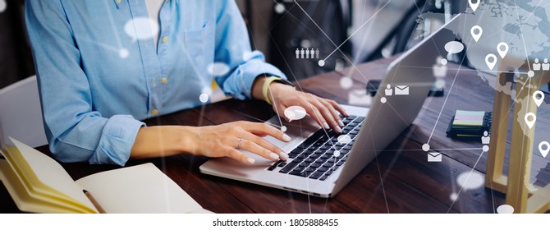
(1) How far off is the laptop keyboard from whoever took this picture? (in centimetres) No need to be exact.
Solution: 121 cm.
(2) How far apart, point to point, are the laptop keyboard seen at (321, 152) and the laptop seen at (362, 130)? (in centimetres) No need to be exact.
Solution: 14 cm.
(3) From this vantage point, how far off is the laptop? (in centimetres) No need to be exact.
Solution: 109 cm.
